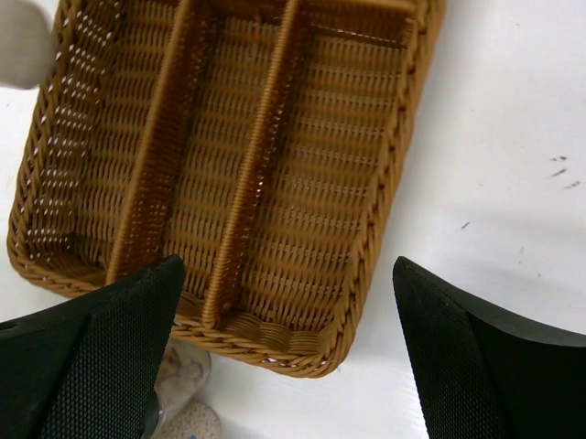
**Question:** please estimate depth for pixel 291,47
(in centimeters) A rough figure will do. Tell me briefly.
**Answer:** It's about 27 cm away.

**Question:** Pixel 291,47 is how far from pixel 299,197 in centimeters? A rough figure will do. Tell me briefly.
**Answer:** It comes to 12 cm.

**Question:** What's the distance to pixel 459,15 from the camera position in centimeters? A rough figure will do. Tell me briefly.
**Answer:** Its depth is about 29 cm.

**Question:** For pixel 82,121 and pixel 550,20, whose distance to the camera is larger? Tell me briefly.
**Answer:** I'd go with pixel 82,121.

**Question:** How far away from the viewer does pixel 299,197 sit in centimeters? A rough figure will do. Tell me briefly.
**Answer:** About 30 cm from the camera.

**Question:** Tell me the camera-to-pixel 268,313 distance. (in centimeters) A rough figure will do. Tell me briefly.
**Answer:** Roughly 31 cm.

